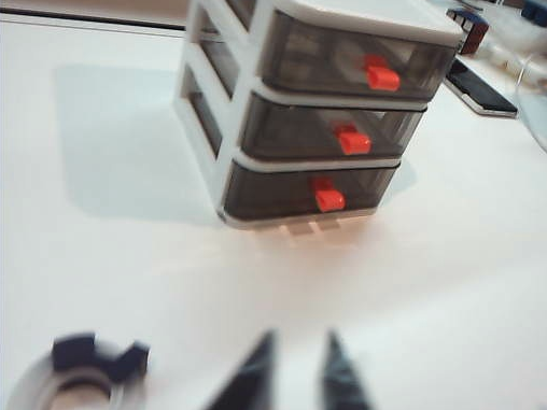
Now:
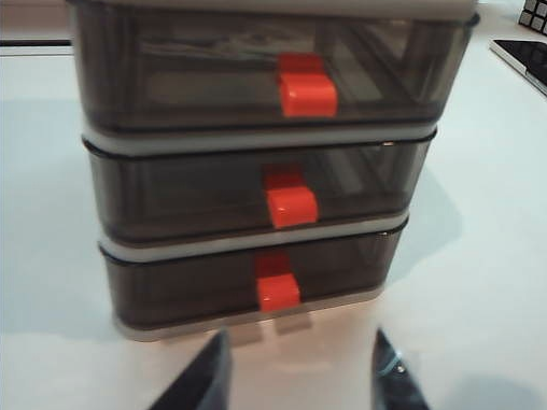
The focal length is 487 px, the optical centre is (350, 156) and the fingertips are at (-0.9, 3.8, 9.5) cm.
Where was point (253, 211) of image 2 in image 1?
[322, 147]
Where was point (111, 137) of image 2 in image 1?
[274, 92]
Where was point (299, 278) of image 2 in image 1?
[342, 192]
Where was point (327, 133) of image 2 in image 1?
[378, 102]
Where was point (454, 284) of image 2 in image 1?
[418, 209]
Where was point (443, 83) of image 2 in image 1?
[437, 79]
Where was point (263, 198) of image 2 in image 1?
[331, 138]
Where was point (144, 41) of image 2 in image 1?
[291, 38]
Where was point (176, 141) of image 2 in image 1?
[303, 98]
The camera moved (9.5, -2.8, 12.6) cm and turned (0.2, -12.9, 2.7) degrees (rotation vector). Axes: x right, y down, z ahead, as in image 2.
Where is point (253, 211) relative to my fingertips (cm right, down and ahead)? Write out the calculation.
Match in image 1: (322, 147)
Lens distortion: small
Without the rotation = (322, 147) rotated by (-0.2, 12.9, -2.7) degrees = (432, 147)
Disparity in x = 432 - 253 = 179 px
Pixels from centre = 432 - 350 = 82 px
Depth = (focal length * move right - pixels from centre * move ahead) / disparity = (487 * 9.5 - 82 * 12.6) / 179 = (4626.5 - 1033.2) / 179 = 3593.3 / 179 = 20.1 cm
Right of the camera = (x - centre x) * depth / focal length = (253 - 350) * 20.1 / 487 = -4.0 cm
Down from the camera = (y - centre y) * depth / focal length = (211 - 156) * 20.1 / 487 = 2.3 cm
Offset = (right, down, depth) - fingertips = (-4.0, 2.3, 20.1) - (-0.9, 3.8, 9.5) = (-3.1, -1.5, 10.6) cm
Would closing now pinch that exact spot? no
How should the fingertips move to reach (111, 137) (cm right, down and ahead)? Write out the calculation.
Match in image 1: (274, 92)
Lens distortion: small
Without the rotation = (274, 92) rotated by (-0.2, 12.9, -2.7) degrees = (381, 95)
Disparity in x = 381 - 111 = 270 px
Pixels from centre = 381 - 350 = 31 px
Depth = (focal length * move right - pixels from centre * move ahead) / disparity = (487 * 9.5 - 31 * 12.6) / 270 = (4626.5 - 390.6) / 270 = 4235.9 / 270 = 15.7 cm
Right of the camera = (x - centre x) * depth / focal length = (111 - 350) * 15.7 / 487 = -7.7 cm
Down from the camera = (y - centre y) * depth / focal length = (137 - 156) * 15.7 / 487 = -0.6 cm
Offset = (right, down, depth) - fingertips = (-7.7, -0.6, 15.7) - (-0.9, 3.8, 9.5) = (-6.8, -4.4, 6.2) cm
Would closing now pinch that exact spot? no
